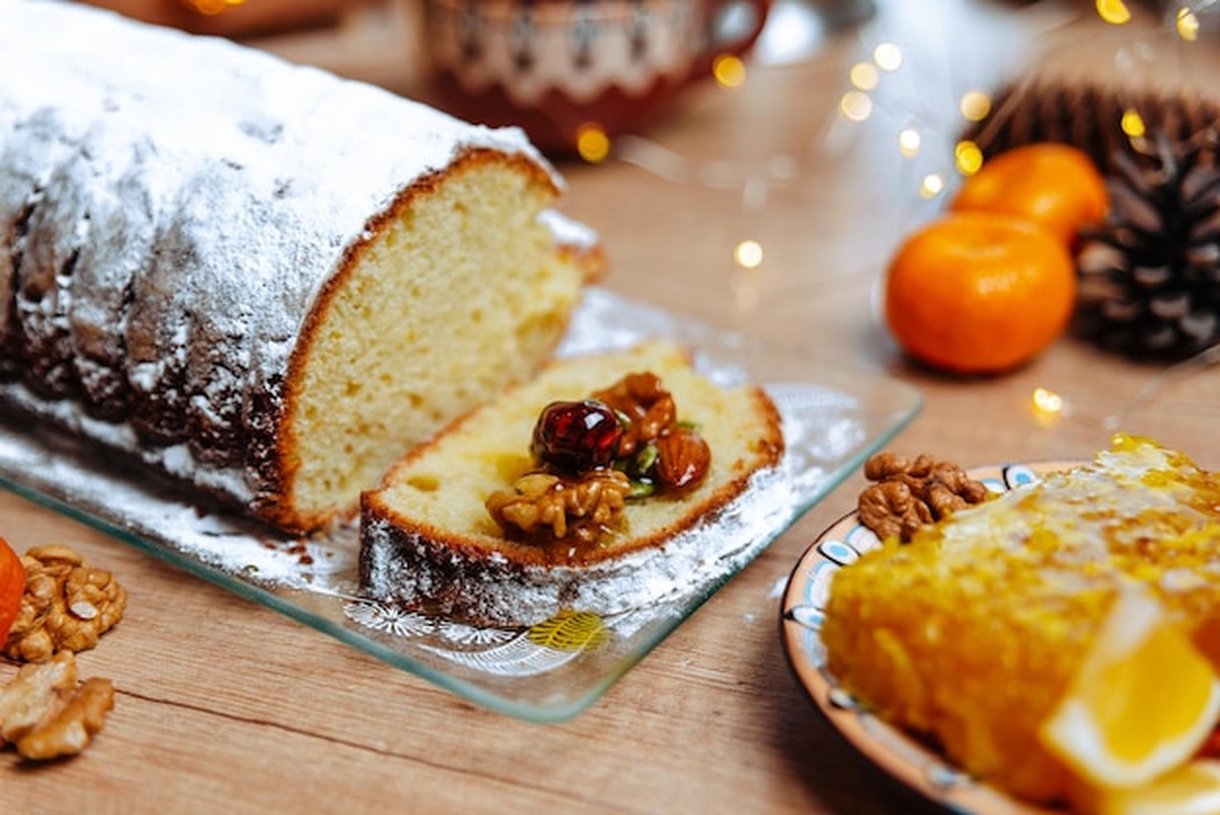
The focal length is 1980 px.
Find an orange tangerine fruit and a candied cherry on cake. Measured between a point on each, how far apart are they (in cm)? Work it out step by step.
Orange tangerine fruit: pixel (979, 293), depth ~ 58.3 cm
Candied cherry on cake: pixel (575, 435), depth ~ 47.5 cm
Difference in the image plane ~ 12.4 cm
Depth difference = 58.3 - 47.5 = 10.8 cm
Total distance = sqrt(difference in the image plane**2 + depth difference**2) = sqrt(12.4**2 + 10.8**2) = 16.4 cm
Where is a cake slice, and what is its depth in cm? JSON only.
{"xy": [556, 572], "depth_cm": 46.7}
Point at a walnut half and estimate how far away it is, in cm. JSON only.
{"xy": [562, 505], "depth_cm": 46.5}
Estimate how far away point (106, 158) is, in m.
0.53
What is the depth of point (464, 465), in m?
0.51
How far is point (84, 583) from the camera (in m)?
0.48
